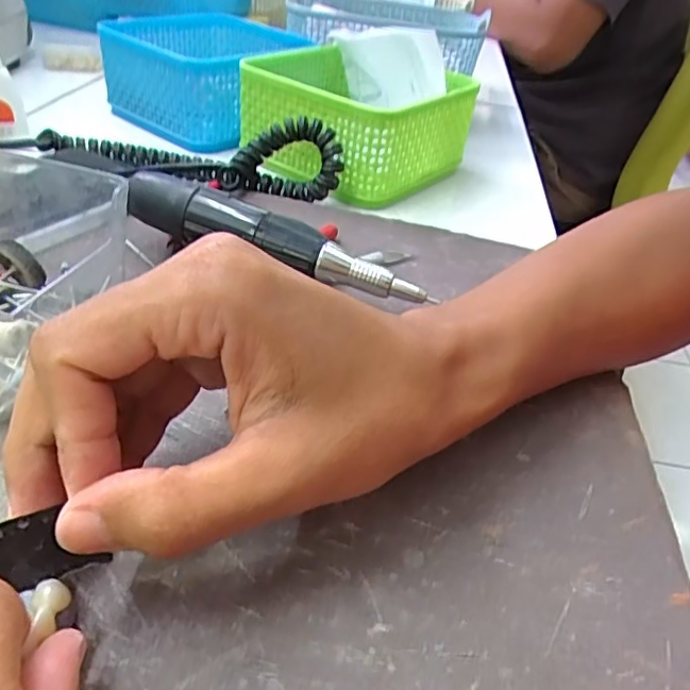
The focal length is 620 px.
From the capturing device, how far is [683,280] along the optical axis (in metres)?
0.273

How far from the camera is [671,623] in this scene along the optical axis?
18.6cm

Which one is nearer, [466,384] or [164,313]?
[164,313]

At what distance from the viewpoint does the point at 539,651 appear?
0.175 meters

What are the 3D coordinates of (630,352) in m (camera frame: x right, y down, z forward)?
(0.126, 0.003, 0.273)

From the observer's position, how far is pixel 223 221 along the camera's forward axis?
0.293 meters

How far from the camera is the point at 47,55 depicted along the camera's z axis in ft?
1.832

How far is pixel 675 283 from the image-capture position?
0.269 m

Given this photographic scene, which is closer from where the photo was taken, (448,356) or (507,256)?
(448,356)

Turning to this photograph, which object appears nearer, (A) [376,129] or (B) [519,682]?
(B) [519,682]

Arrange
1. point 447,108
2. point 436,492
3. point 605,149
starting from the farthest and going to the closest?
point 605,149 → point 447,108 → point 436,492

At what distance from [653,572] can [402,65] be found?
36.4cm

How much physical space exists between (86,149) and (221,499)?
1.097 feet

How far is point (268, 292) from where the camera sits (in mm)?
154

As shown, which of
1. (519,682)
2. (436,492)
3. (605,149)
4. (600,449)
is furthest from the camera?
(605,149)

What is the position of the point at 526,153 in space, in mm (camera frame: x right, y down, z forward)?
(152, -160, 517)

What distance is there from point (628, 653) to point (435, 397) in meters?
0.091

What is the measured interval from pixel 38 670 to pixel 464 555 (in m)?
0.123

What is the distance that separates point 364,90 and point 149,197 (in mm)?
251

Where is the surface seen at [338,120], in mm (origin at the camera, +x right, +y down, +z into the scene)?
(-4, -137, 376)

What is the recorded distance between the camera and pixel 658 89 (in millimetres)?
1065

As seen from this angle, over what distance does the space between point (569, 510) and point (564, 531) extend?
0.010 metres

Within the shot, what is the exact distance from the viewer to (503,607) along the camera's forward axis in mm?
185
